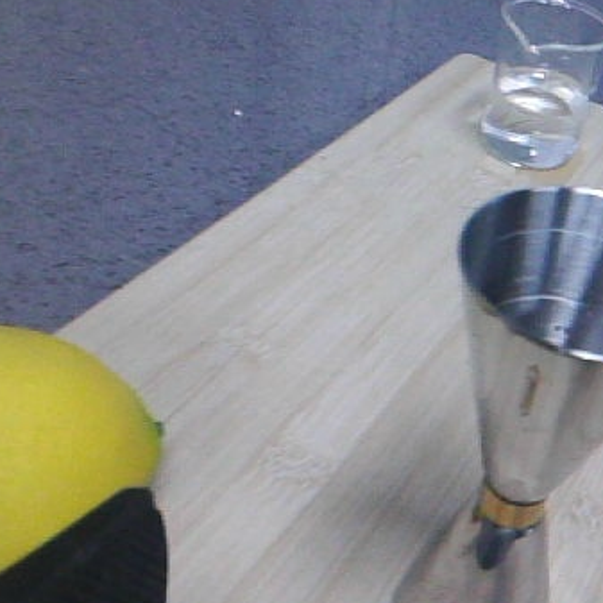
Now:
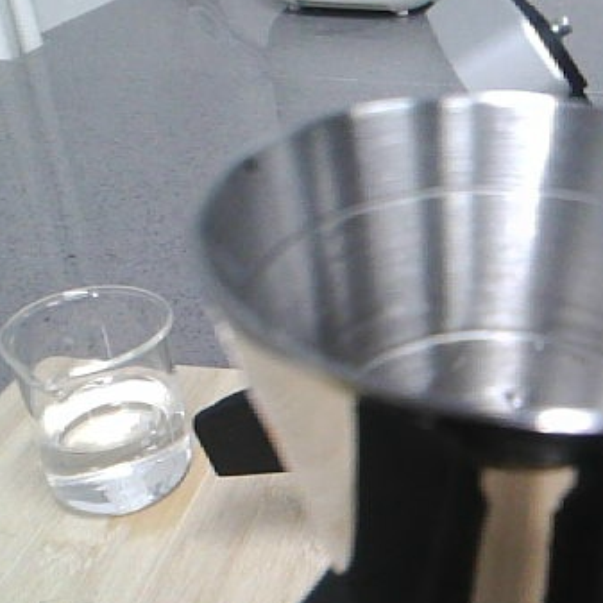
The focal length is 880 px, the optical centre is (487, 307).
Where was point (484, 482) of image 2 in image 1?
moved
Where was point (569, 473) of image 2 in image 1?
moved
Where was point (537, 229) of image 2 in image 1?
moved
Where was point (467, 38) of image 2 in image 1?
out of view
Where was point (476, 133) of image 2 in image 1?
moved
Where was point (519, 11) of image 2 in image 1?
out of view
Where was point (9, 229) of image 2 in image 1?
out of view
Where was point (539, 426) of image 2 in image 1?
moved
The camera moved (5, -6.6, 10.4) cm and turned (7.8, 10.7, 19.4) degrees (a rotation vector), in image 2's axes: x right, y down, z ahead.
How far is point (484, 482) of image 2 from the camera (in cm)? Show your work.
Same point in image 1: it moved, so can't triangulate
Depth ≈ 5.5 cm
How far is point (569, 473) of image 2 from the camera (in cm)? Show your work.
Same point in image 1: it moved, so can't triangulate
Depth ≈ 5.3 cm
